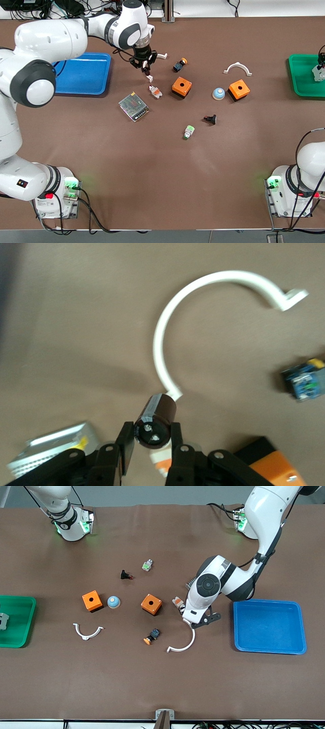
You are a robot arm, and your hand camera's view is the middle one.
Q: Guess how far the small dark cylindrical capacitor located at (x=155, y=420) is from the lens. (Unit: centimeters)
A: Depth: 14.4 centimeters.
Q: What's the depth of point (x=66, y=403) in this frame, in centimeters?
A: 26.0 centimeters from the camera.
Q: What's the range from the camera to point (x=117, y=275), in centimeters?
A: It's about 21.8 centimeters away.
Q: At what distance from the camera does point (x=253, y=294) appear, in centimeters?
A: Roughly 22.0 centimeters.
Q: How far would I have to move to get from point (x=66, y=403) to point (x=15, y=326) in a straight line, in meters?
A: About 0.111 meters, straight-line.
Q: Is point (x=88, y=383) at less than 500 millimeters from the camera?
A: Yes
